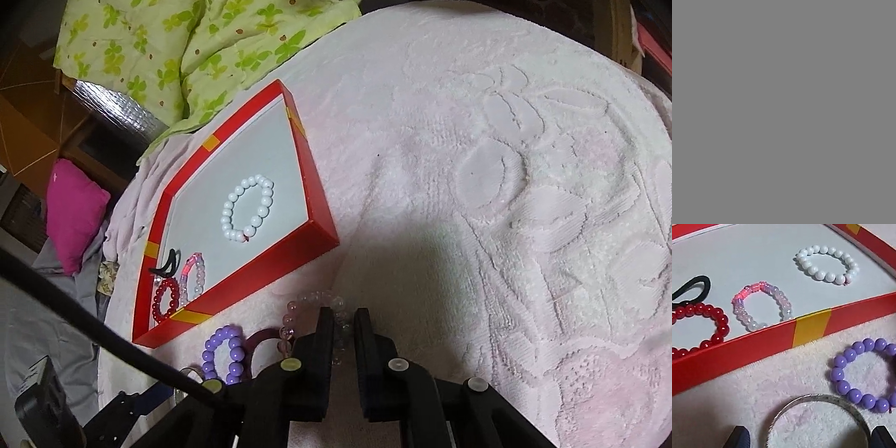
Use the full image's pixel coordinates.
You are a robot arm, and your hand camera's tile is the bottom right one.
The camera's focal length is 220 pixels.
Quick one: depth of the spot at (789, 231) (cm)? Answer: About 28.4 centimetres.
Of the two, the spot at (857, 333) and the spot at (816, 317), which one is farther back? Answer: The spot at (857, 333).
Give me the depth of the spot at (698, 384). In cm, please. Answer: About 14.0 centimetres.
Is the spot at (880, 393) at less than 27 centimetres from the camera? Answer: Yes.
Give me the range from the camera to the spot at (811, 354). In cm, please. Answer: About 15.4 centimetres.
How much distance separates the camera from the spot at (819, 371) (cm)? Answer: About 14.6 centimetres.
